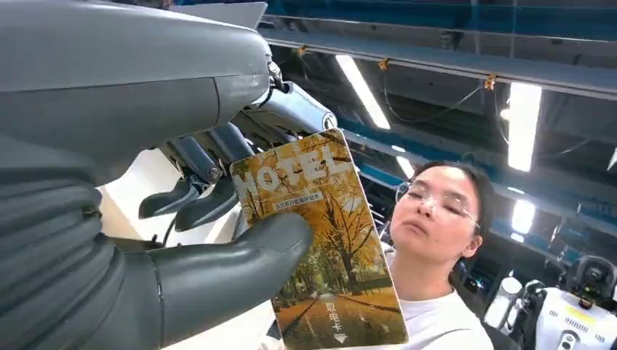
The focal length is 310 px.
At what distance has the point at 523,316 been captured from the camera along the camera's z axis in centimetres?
137.0

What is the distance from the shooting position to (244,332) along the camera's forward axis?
466mm
